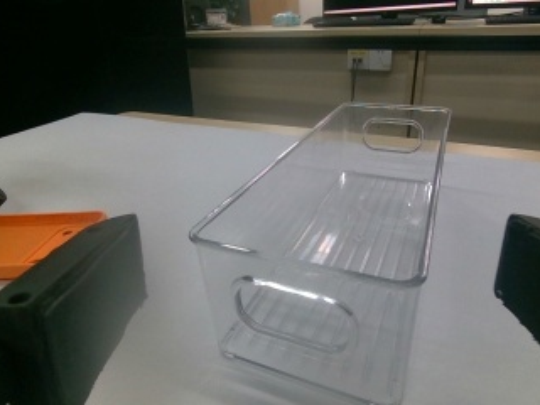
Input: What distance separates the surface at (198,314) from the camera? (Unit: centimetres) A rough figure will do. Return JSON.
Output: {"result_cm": 22}
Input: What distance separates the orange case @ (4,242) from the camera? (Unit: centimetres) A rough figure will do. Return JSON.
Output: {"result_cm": 31}
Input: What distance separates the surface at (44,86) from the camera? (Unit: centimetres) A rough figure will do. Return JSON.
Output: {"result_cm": 109}
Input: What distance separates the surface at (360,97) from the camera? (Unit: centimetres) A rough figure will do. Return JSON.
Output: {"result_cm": 151}
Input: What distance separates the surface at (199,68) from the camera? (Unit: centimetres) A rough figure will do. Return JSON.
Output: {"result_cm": 175}
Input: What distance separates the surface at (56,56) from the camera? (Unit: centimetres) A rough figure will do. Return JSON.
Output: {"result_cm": 112}
